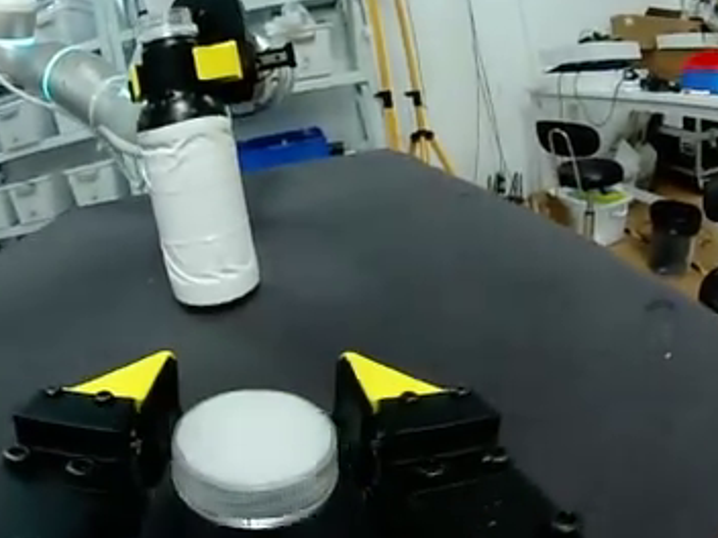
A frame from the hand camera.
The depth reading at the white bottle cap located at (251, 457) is 8.8 cm.
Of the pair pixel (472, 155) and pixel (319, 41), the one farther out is pixel (472, 155).
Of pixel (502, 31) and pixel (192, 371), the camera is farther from pixel (502, 31).
